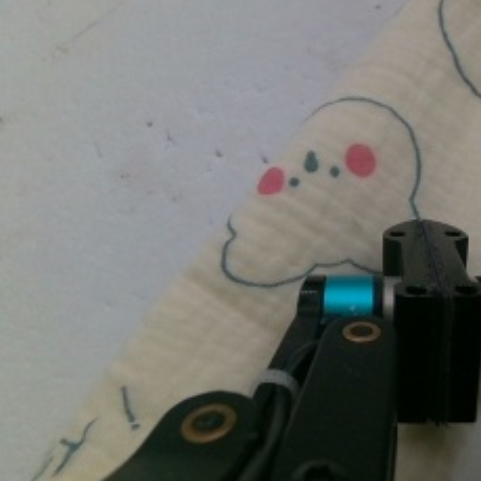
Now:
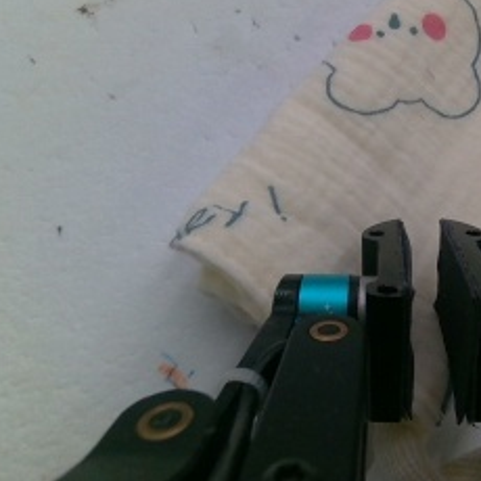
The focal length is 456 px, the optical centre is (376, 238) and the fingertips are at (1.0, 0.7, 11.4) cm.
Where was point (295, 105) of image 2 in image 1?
[184, 282]
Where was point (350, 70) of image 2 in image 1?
[254, 235]
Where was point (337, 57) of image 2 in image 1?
[241, 217]
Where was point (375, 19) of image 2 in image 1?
[289, 161]
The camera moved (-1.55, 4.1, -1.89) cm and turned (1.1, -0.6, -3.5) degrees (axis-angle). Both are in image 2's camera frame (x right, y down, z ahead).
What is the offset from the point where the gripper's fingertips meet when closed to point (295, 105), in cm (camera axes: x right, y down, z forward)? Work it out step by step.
Match in image 1: (184, 282)
Lens distortion: small
With the camera's turn undone = (184, 282) rotated by (-1.1, 0.6, 3.5) degrees = (187, 279)
Disparity in y = 279 - 105 = 174 px
Pixels from centre = 279 - 238 = 41 px
Depth = (focal length · move down - pixels from centre · move ahead) / disparity = (456 · 4.1 - 41 · (-1.89)) / 174 = (1869.6 - (-77.49)) / 174 = 1947.09 / 174 = 11.2 cm
Right of the camera = (x - centre x) · depth / focal length = (295 - 376) · 11.2 / 456 = -2.0 cm
Down from the camera = (y - centre y) · depth / focal length = (105 - 238) · 11.2 / 456 = -3.3 cm
From the fingertips = (right, down, depth) - fingertips = (-2.0, -3.3, 11.2) - (1.0, 0.7, 11.4) = (-3.0, -4.0, -0.2) cm
Is that point where the fingertips would close? no
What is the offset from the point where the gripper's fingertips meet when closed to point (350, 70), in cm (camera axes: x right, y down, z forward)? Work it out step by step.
Match in image 1: (254, 235)
Lens distortion: small
With the camera's turn undone = (254, 235) rotated by (-1.1, 0.6, 3.5) degrees = (259, 236)
Disparity in y = 236 - 70 = 166 px
Pixels from centre = 236 - 238 = -2 px
Depth = (focal length · move down - pixels from centre · move ahead) / disparity = (456 · 4.1 - (-2) · (-1.89)) / 166 = (1869.6 - 3.78) / 166 = 1865.82 / 166 = 11.2 cm
Right of the camera = (x - centre x) · depth / focal length = (350 - 376) · 11.2 / 456 = -0.6 cm
Down from the camera = (y - centre y) · depth / focal length = (70 - 238) · 11.2 / 456 = -4.1 cm
From the fingertips = (right, down, depth) - fingertips = (-0.6, -4.1, 11.2) - (1.0, 0.7, 11.4) = (-1.6, -4.8, -0.2) cm
Is that point where the fingertips would close? no
